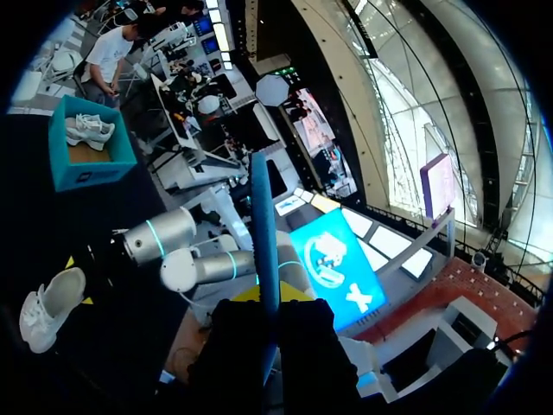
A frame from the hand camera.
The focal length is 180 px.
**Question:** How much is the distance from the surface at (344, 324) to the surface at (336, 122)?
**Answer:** about 6.39 m

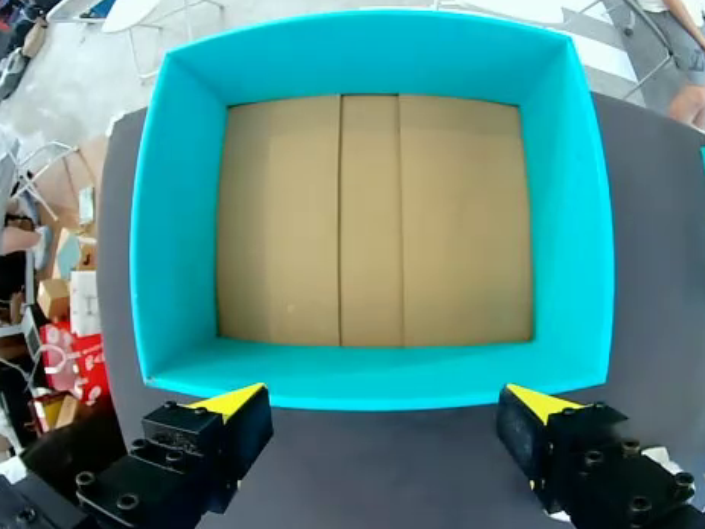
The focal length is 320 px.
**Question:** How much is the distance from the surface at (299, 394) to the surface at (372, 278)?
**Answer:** about 0.16 m

